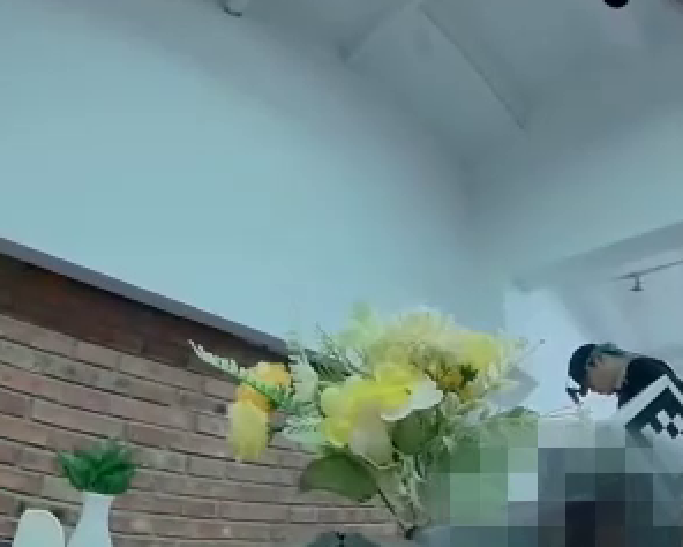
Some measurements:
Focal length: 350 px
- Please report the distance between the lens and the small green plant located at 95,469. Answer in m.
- Approx. 0.481m.
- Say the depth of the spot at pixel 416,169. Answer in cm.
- Approx. 192.5cm.
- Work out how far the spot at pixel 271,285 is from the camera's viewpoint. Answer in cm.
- Approx. 106.6cm.
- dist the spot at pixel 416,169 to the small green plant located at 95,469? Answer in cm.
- Approx. 190.6cm.
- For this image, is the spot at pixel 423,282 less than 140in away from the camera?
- Yep.
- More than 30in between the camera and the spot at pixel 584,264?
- Yep.
